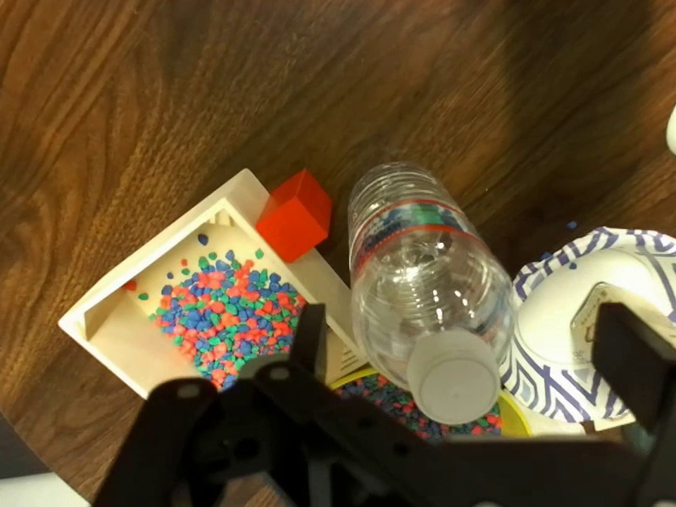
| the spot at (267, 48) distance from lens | 30.4 cm |
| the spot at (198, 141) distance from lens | 32.9 cm |
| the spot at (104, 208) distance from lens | 35.0 cm |
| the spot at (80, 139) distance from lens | 33.0 cm |
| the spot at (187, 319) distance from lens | 37.5 cm |
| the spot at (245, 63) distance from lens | 30.8 cm |
